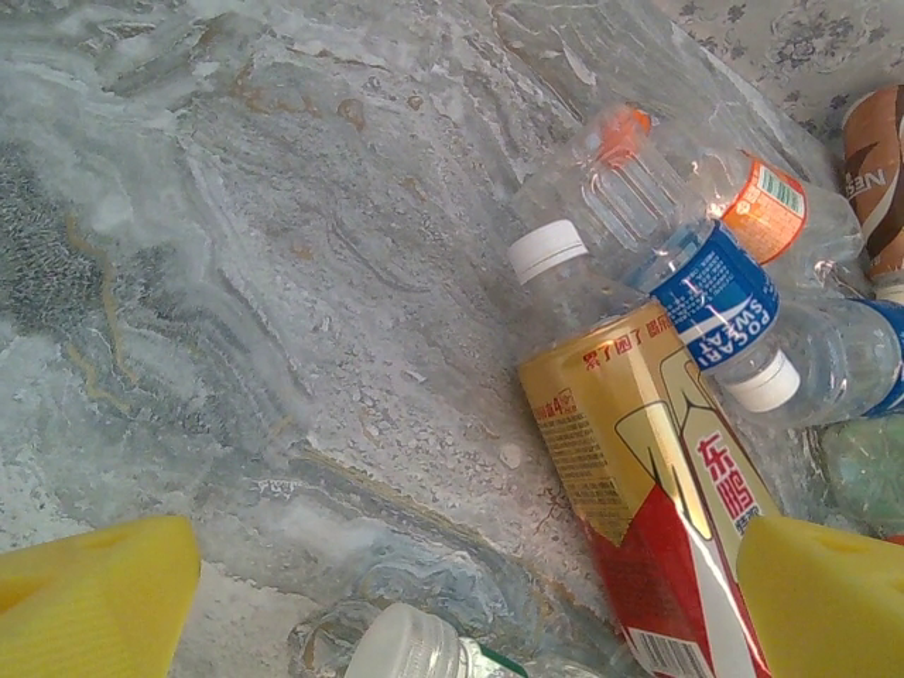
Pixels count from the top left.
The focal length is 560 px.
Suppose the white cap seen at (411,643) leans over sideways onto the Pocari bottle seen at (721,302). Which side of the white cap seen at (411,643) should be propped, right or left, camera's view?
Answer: right
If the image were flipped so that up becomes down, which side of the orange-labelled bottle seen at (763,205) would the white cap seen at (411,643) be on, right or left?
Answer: left
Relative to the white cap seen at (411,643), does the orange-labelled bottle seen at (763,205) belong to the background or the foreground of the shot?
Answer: the background
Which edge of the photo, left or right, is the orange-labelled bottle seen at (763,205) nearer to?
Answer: right
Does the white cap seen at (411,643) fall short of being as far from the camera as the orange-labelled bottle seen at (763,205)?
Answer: yes
